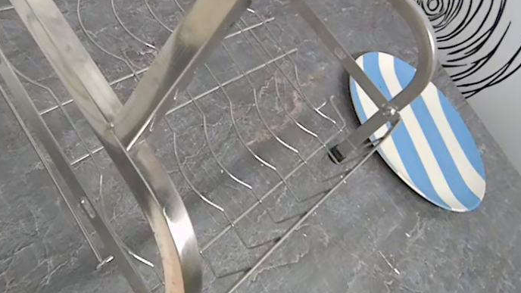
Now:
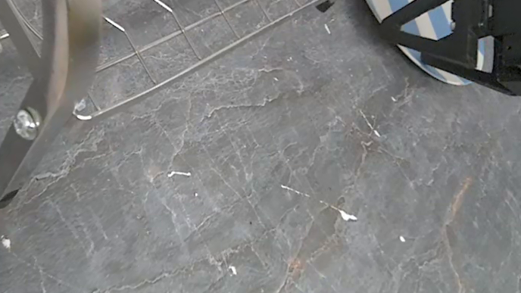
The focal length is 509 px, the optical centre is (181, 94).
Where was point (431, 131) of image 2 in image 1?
[445, 260]
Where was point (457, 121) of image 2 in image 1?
[467, 246]
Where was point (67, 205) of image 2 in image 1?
out of view
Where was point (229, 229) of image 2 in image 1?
out of view
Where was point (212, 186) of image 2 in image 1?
out of view
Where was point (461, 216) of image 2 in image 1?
out of view
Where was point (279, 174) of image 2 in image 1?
out of view
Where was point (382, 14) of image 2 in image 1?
[388, 156]
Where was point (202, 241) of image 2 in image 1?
out of view
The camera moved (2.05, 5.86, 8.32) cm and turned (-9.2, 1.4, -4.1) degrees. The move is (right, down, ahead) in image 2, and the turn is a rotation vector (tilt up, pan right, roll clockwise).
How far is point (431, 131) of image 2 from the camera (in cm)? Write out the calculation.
Match in image 1: (445, 260)
Lens distortion: small, but non-square pixels can throw off triangulation
Estimated depth: about 44.8 cm
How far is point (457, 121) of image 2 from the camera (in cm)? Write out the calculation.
Match in image 1: (467, 246)
Lens distortion: small, but non-square pixels can throw off triangulation
Estimated depth: about 47.8 cm
